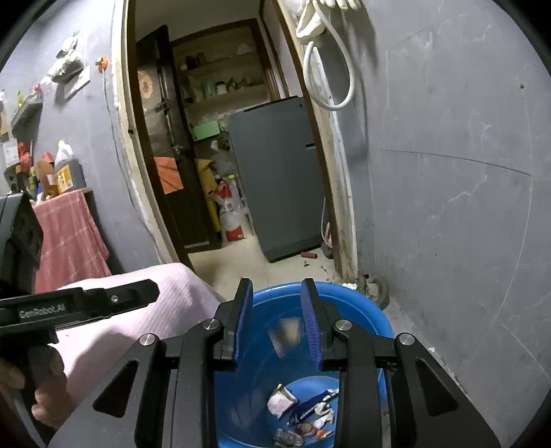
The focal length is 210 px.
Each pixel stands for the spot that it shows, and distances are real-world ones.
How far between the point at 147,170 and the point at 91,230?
12.54 inches

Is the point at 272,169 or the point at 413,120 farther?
the point at 272,169

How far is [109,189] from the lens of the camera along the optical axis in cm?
62.2

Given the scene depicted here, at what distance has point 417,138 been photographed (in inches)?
15.74

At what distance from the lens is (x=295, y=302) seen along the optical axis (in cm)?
33.1

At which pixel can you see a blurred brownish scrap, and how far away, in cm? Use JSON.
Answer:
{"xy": [286, 334], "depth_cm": 35.4}

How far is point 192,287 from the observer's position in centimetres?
30.0

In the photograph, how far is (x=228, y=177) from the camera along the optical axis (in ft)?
5.317

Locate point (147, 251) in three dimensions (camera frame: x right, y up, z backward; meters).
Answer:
(-0.497, -0.087, -0.726)

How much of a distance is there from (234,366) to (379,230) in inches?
31.35

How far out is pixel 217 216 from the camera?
1.653 meters

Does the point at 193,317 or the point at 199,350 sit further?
the point at 193,317

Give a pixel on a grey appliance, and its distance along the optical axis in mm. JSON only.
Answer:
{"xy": [275, 179], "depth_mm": 1057}

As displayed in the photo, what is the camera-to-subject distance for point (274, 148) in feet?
3.296

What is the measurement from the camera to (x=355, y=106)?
618 mm

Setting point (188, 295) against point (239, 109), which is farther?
point (239, 109)

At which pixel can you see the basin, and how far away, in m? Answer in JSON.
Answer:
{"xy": [344, 293], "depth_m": 0.282}

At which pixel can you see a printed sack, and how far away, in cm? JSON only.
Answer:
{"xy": [232, 214], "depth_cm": 162.2}

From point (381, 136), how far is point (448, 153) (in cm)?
27.1

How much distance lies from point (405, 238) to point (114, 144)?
106.3 centimetres

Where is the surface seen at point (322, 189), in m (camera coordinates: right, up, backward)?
(0.264, 0.217, -1.112)
